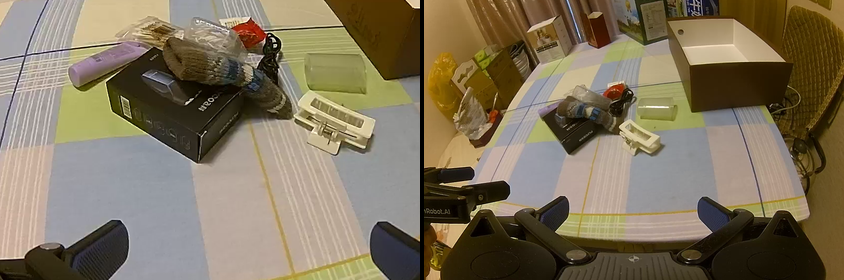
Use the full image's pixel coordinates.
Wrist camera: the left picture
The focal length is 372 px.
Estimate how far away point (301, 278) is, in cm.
30.0
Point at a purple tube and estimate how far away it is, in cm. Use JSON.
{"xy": [106, 63], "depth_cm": 42.9}
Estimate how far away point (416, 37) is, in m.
0.43
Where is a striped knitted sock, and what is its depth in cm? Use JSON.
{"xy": [220, 67], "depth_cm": 34.8}
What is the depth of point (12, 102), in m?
0.40
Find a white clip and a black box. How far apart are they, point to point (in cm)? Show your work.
White clip: at (334, 120), depth ≈ 38.4 cm
Black box: at (180, 113), depth ≈ 35.0 cm
Offset in the image plane ≈ 15.6 cm
Depth offset = 38.4 - 35.0 = 3.4 cm
Straight-line distance = √(offset in the image plane² + depth offset²) = √(15.6² + 3.4²) = 16.0 cm
